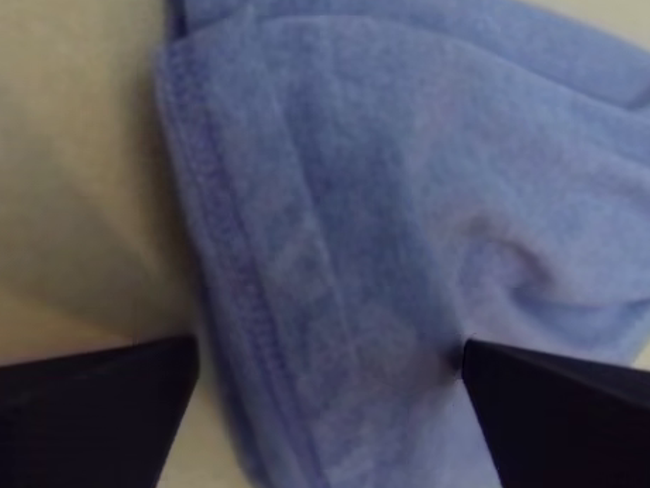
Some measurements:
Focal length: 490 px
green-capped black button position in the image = Not in the image.
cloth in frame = Yes.
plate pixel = Can't see any plate.
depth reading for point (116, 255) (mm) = 109
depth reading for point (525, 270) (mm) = 144
